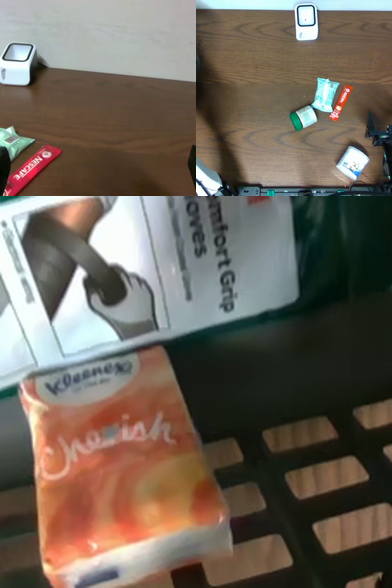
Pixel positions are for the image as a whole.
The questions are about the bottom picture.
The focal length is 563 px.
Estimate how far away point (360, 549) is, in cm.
16.4
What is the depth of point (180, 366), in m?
0.20
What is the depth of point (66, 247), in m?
0.17
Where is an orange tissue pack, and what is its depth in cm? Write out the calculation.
Position in the image: (123, 474)
Endpoints: (36, 495), (198, 442)
Apparent size = √((198 − 36)² + (495 − 442)²) = 170 px
Physical size ≈ 4.8 cm
Depth = focal length × physical size / apparent size = 563 × 4.8 / 170 = 15.9 cm
